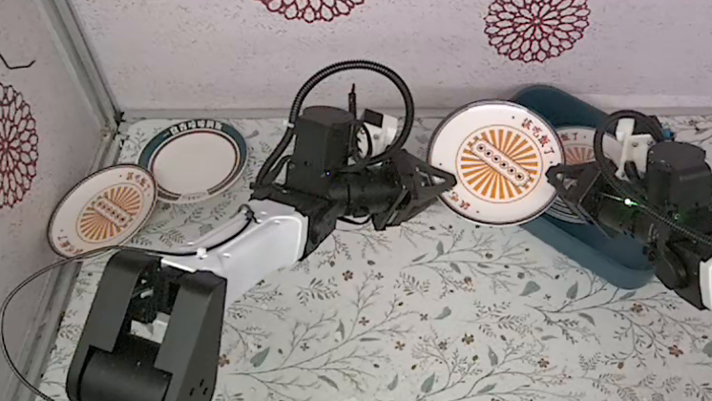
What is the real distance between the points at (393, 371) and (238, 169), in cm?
42.8
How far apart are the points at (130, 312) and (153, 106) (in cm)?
83.0
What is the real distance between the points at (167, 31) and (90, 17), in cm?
11.8
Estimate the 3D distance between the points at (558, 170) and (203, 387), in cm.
52.6
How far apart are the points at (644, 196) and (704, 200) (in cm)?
6.2
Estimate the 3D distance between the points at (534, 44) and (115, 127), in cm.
75.1
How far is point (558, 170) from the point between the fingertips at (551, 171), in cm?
1.6
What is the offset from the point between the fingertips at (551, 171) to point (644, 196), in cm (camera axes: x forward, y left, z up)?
-15.7, -7.0, -2.9
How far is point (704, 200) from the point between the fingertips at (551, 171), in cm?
23.0
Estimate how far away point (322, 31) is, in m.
1.166
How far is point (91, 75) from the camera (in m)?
1.194
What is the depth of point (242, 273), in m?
0.607
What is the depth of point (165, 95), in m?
1.260
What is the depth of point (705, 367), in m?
0.946
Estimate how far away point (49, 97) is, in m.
1.081
